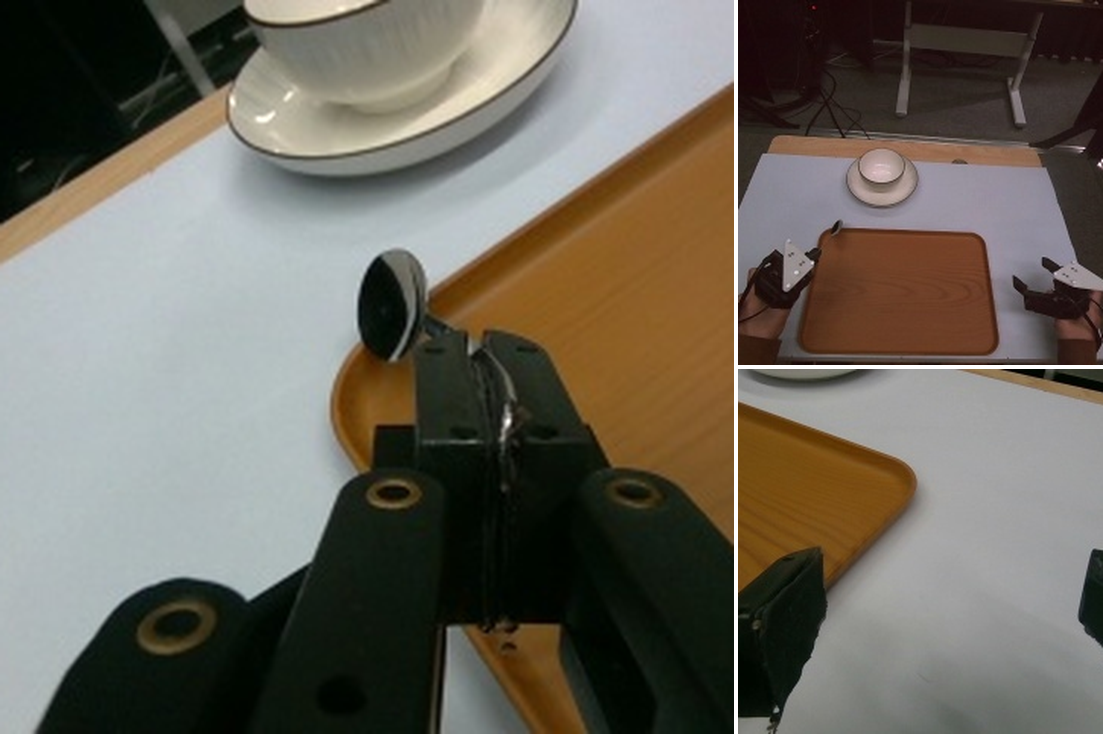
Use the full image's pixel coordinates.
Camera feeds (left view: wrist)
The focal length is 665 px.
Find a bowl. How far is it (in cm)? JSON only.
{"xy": [368, 38], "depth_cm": 27.3}
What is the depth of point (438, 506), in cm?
7.4
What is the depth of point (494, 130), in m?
0.31
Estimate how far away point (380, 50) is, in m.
0.28
